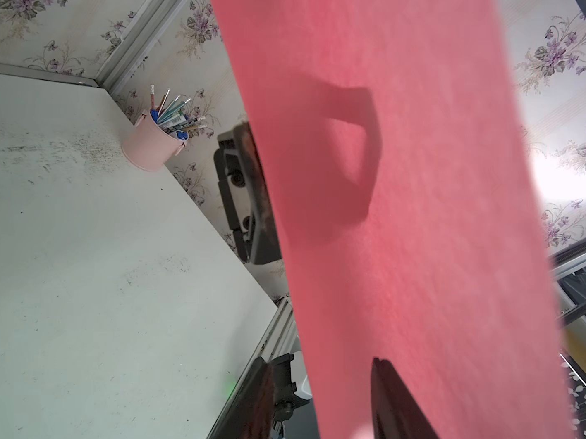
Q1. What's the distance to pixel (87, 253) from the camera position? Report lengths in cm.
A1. The camera is 51.5cm from pixel (87, 253).

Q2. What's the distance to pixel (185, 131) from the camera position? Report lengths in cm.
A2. The camera is 71.3cm from pixel (185, 131).

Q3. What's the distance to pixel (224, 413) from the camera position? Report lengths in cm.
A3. The camera is 52.8cm from pixel (224, 413).

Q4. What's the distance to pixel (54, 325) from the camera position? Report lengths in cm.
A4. The camera is 43.0cm from pixel (54, 325).

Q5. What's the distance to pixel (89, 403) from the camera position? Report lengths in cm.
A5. The camera is 41.0cm from pixel (89, 403).

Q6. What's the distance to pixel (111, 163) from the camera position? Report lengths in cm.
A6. The camera is 65.6cm from pixel (111, 163).

